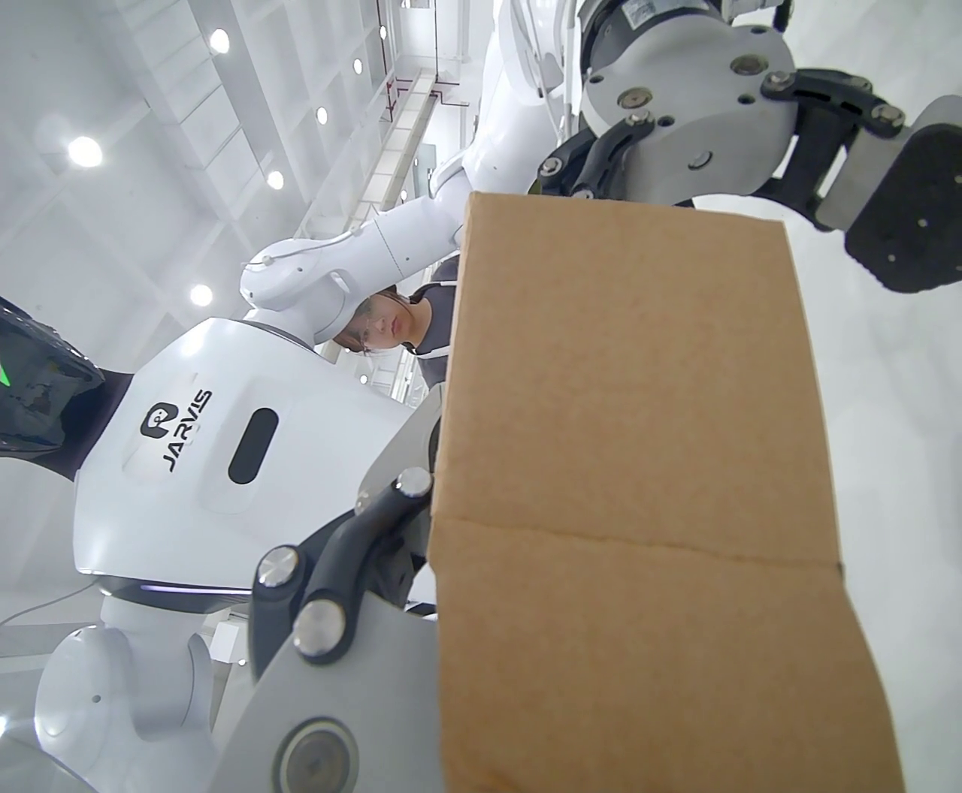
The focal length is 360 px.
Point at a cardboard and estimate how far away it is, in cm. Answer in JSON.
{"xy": [649, 620], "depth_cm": 4.8}
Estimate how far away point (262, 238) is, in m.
4.861
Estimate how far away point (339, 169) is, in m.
5.704
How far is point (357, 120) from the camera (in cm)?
599.5
